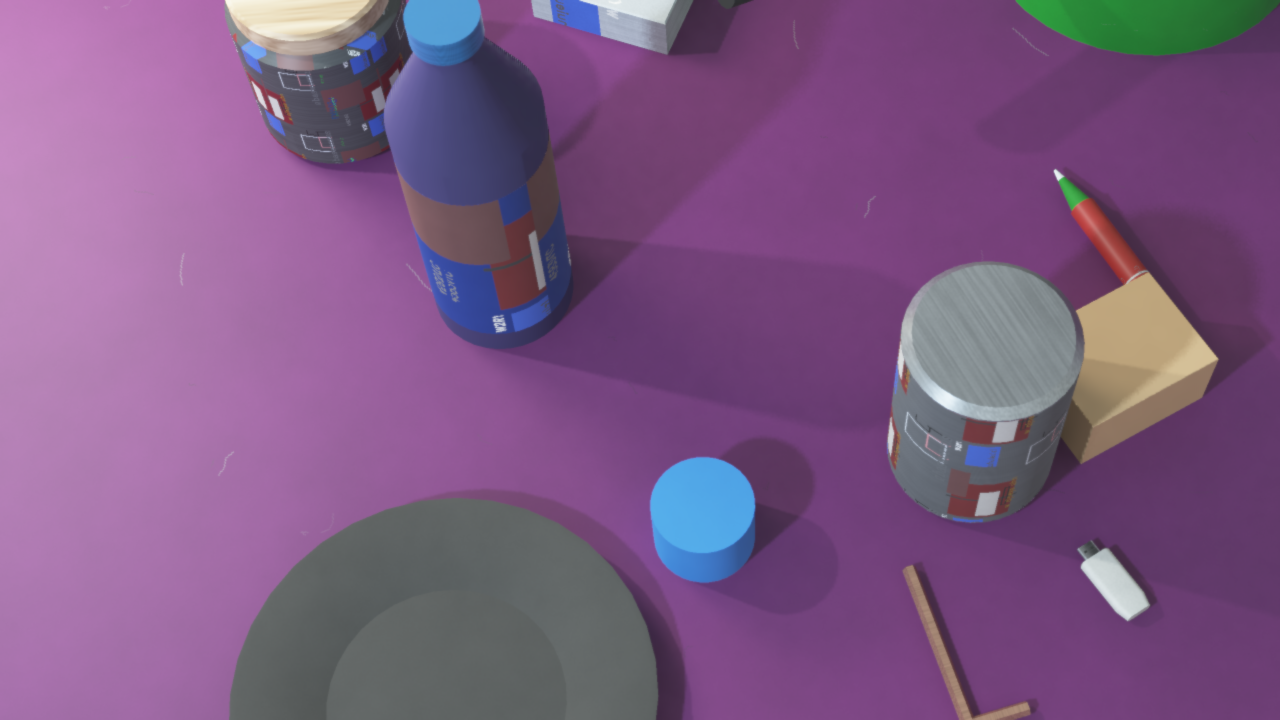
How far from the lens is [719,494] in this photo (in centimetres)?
85.8

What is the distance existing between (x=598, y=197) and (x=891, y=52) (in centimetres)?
17.0

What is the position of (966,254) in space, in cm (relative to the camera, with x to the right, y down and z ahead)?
(15.6, -5.0, 94.7)

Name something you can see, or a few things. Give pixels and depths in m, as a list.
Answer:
- block (1133, 367): 0.872 m
- cylinder (703, 519): 0.853 m

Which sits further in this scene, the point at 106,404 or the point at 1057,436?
the point at 106,404

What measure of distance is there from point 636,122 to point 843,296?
14.3 cm

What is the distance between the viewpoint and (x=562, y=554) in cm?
87.1

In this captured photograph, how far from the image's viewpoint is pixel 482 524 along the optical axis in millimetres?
880

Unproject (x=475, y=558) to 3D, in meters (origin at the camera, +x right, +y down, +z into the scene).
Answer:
(-0.073, 0.088, 0.876)

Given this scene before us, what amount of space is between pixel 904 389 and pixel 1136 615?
0.149 metres

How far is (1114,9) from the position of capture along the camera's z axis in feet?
3.181

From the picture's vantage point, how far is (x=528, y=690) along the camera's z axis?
85.2 centimetres

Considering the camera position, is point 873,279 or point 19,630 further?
point 873,279

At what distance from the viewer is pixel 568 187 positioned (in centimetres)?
97.7

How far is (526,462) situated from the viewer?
0.908m

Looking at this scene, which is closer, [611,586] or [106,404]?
[611,586]

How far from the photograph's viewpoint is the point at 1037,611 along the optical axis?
861 mm

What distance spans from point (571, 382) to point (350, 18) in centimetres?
19.6
